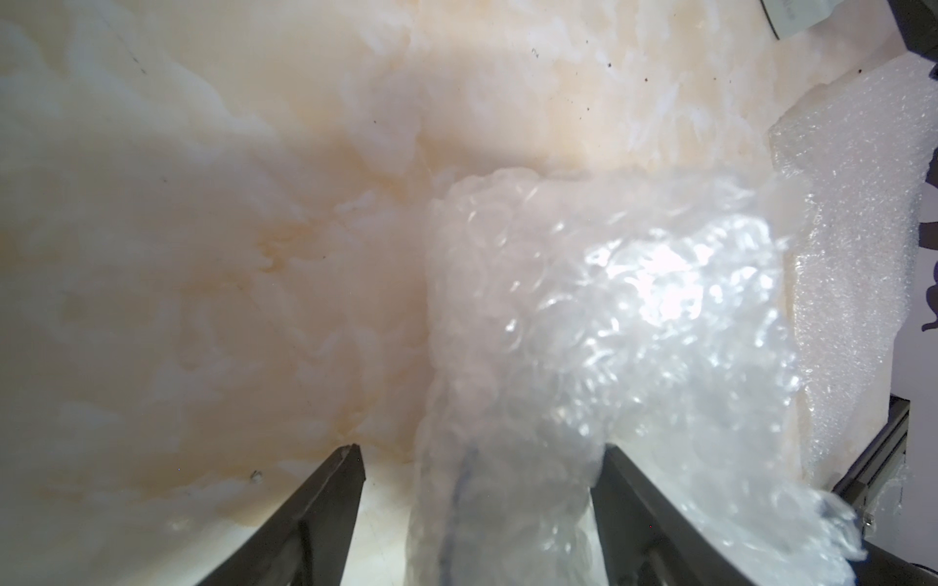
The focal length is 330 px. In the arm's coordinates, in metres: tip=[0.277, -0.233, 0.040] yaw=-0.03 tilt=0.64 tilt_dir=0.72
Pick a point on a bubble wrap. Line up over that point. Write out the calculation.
Bubble wrap: at (858, 116)
Spot straight below the gripper: (435, 429)
Gap right in the picture ~ 0.400 m
Gap up in the picture ~ 0.177 m
Picture right, in the arm's axes = (cos(yaw), sin(yaw)) = (cos(-0.03), sin(-0.03)) = (1.000, -0.030)
Picture up, in the arm's axes = (-sin(yaw), cos(yaw)) = (0.030, 1.000)
Move = gap right * picture right + gap up * picture up = 0.400 * (1.000, -0.030) + 0.177 * (0.030, 1.000) = (0.405, 0.165) m
New position = tip + move = (0.277, -0.233) + (0.405, 0.165) = (0.682, -0.068) m
Distance to move = sqrt(0.405**2 + 0.165**2) = 0.437 m
Lined up already (within 0.02 m)? 0.437 >= 0.02, so no
